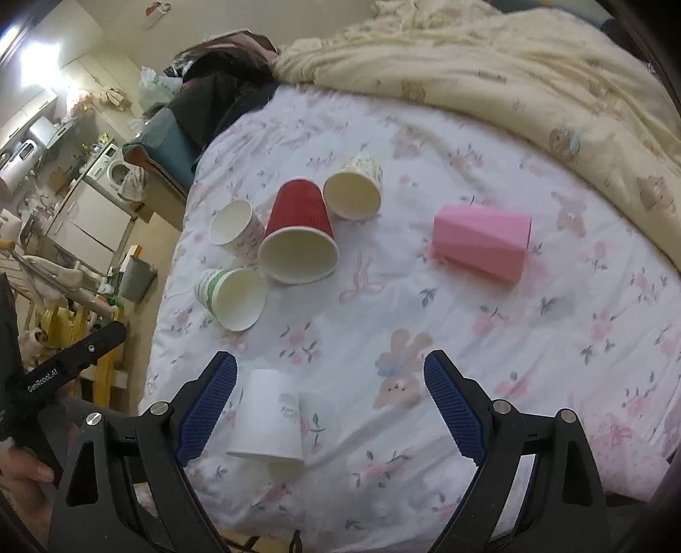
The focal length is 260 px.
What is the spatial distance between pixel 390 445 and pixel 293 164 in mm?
453

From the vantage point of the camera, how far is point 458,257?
236 millimetres

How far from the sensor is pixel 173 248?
1.42 m

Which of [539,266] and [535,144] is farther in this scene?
[535,144]

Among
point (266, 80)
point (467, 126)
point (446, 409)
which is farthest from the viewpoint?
point (266, 80)

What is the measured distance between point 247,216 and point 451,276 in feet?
0.80

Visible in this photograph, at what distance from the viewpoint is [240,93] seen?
0.83 meters

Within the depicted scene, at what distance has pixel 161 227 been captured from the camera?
1676mm

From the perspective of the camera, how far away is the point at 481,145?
288 mm

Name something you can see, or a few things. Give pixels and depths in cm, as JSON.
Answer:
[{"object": "white cup", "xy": [267, 421], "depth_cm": 18.7}]

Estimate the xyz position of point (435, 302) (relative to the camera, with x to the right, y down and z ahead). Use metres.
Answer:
(0.103, 0.019, 0.240)

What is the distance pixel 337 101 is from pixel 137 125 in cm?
80.8

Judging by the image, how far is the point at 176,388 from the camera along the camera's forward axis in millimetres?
293

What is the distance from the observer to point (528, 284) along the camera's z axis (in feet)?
0.67

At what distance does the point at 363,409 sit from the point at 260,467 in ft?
0.41

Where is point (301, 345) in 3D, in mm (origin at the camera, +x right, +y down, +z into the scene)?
(-31, 67, 278)

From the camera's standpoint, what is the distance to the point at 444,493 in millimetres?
145
